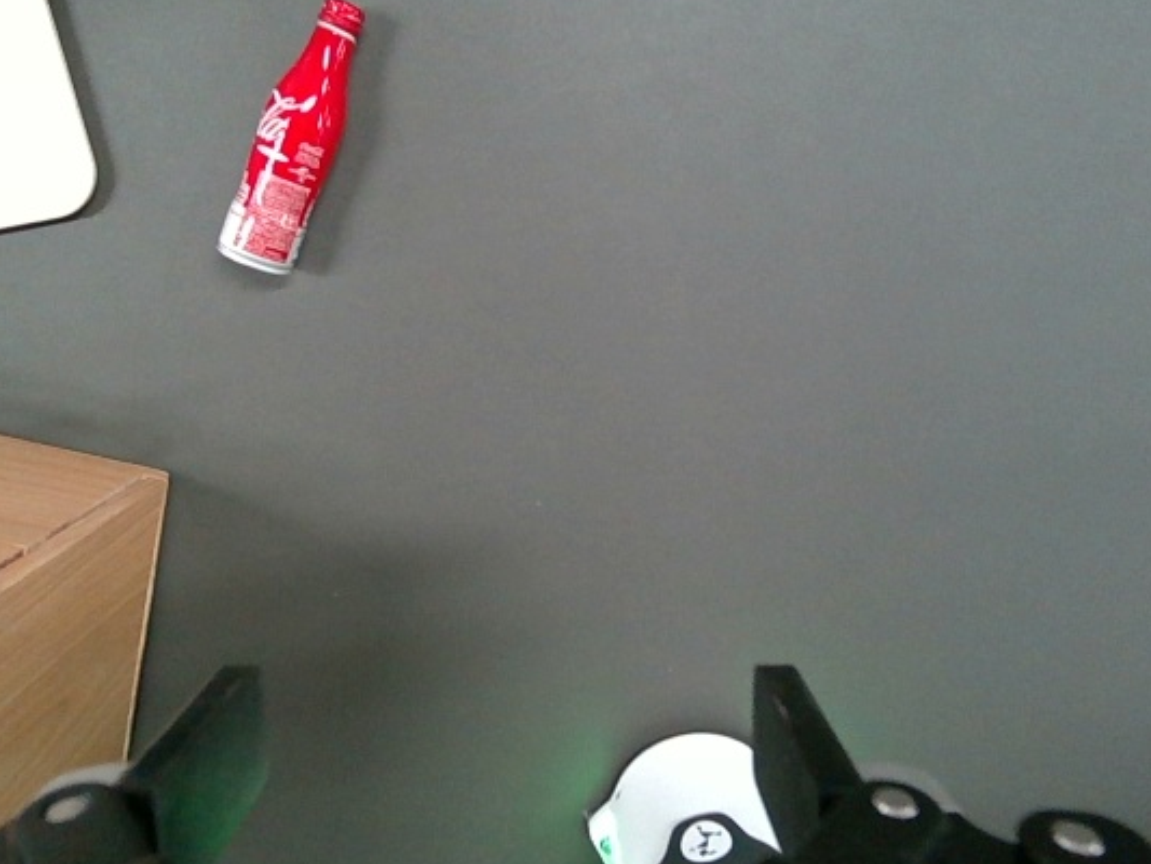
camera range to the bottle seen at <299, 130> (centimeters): 55.5
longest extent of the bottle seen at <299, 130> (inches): 7.5
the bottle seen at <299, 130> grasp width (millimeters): 53
